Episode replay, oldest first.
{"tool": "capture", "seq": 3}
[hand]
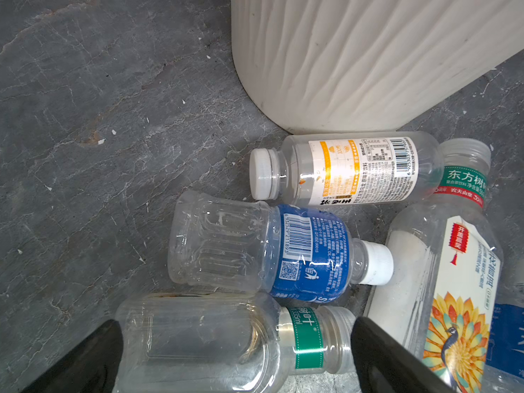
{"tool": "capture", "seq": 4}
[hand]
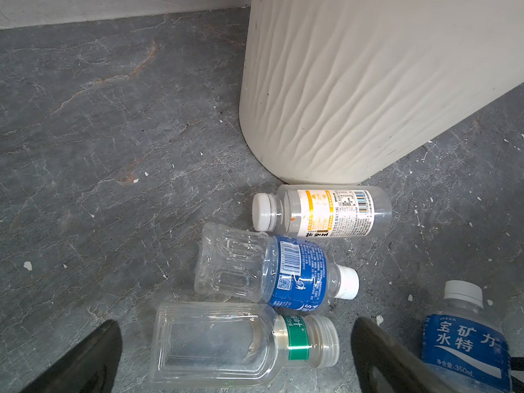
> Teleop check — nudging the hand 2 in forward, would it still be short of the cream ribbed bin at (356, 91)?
yes
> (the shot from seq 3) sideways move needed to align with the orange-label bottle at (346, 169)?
With respect to the gripper tips, the lateral displacement of the orange-label bottle at (346, 169) is 3.3 in to the right.
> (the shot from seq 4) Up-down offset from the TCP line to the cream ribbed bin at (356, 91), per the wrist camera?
Relative to where the jaws point in the wrist view, the cream ribbed bin at (356, 91) is 3.0 in up.
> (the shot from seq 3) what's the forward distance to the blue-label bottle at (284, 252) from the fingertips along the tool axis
In the gripper's forward direction, the gap from the tips to the blue-label bottle at (284, 252) measures 2.3 in.
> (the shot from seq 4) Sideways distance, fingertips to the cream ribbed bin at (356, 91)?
The off-center distance of the cream ribbed bin at (356, 91) from the gripper centerline is 3.4 in to the right.
